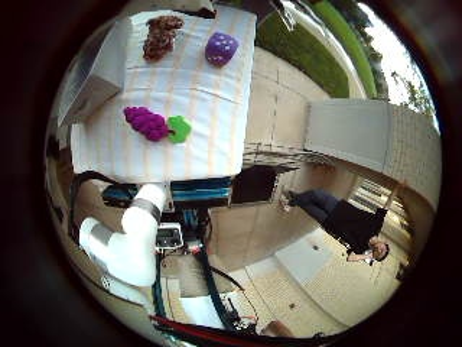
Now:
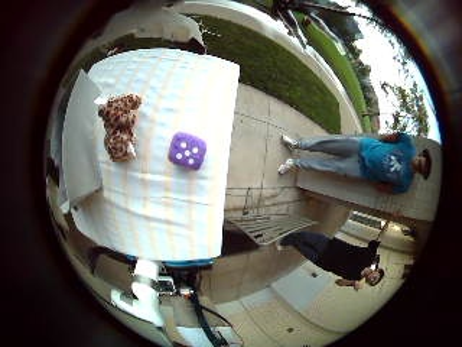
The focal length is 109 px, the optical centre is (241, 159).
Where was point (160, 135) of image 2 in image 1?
[195, 43]
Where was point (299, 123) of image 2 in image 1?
[308, 88]
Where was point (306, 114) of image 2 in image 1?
[316, 81]
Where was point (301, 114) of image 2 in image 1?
[310, 80]
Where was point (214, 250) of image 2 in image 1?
[235, 162]
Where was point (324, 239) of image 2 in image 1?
[333, 200]
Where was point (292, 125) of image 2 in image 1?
[301, 88]
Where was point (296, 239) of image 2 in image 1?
[304, 199]
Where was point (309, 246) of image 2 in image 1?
[319, 206]
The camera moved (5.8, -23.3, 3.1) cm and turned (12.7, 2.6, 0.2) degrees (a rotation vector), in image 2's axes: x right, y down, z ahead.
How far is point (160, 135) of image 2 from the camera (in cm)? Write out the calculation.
In image 1: (195, 43)
Lens distortion: too large to triangulate
Depth ≈ 23.8 cm
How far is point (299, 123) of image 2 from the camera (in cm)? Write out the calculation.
In image 1: (308, 88)
Lens distortion: too large to triangulate
Depth ≈ 158.4 cm
